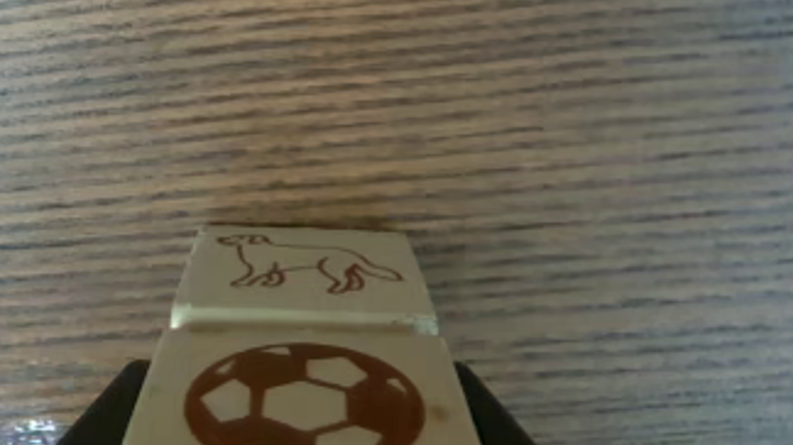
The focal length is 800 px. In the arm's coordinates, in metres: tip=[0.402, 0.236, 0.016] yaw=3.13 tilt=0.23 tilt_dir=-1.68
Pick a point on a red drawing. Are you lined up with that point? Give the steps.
Red drawing: pixel (272, 260)
Going straight down, the gripper lands at: (296, 303)
Gap right in the image ~ -0.003 m
Gap up in the image ~ 0.011 m
Image right, in the arm's axes = (cos(yaw), sin(yaw)) = (cos(3.13), sin(3.13)) = (-1.000, 0.012)
Image up, in the arm's axes = (-sin(yaw), cos(yaw)) = (-0.012, -1.000)
Move = gap right * image right + gap up * image up = -0.003 * (-1.000, 0.012) + 0.011 * (-0.012, -1.000) = (0.003, -0.011) m
Goal = tip + move = (0.402, 0.236) + (0.003, -0.011) = (0.405, 0.225) m
Length of the move = sqrt(0.003**2 + (-0.011)**2) = 0.011 m
Lined up (within 0.02 m)? 0.011 < 0.02, so yes
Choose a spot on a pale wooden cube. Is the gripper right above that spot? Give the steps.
Pale wooden cube: pixel (299, 441)
Going straight down, the gripper lands at: (296, 303)
Gap right in the image ~ 0.000 m
Gap up in the image ~ 0.008 m, ignoring height (the point only appears below the landing spot because of the viewpoint)
Image right, in the arm's axes = (cos(yaw), sin(yaw)) = (cos(3.13), sin(3.13)) = (-1.000, 0.012)
Image up, in the arm's axes = (-sin(yaw), cos(yaw)) = (-0.012, -1.000)
Move = gap right * image right + gap up * image up = 0.000 * (-1.000, 0.012) + 0.008 * (-0.012, -1.000) = (0.000, -0.008) m
Goal = tip + move = (0.402, 0.236) + (0.000, -0.008) = (0.402, 0.228) m
Length of the move = sqrt(0.000**2 + (-0.008)**2) = 0.008 m
Lined up (within 0.02 m)? 0.008 < 0.02, so yes
